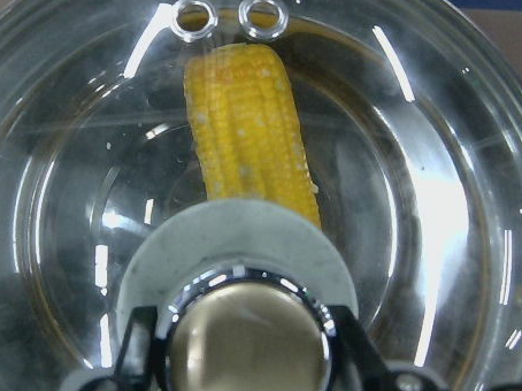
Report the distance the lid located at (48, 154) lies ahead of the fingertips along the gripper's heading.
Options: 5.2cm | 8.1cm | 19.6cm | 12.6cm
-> 8.1cm
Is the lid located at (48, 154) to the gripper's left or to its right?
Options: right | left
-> left
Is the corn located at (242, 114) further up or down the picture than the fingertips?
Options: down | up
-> up
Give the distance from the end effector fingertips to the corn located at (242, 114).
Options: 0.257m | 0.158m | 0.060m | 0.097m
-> 0.097m
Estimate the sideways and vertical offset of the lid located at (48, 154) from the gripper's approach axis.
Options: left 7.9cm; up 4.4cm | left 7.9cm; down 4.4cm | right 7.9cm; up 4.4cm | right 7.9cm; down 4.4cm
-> left 7.9cm; up 4.4cm
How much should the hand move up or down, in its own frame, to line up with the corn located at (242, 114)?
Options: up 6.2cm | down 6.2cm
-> up 6.2cm
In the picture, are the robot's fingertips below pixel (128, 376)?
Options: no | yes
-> no
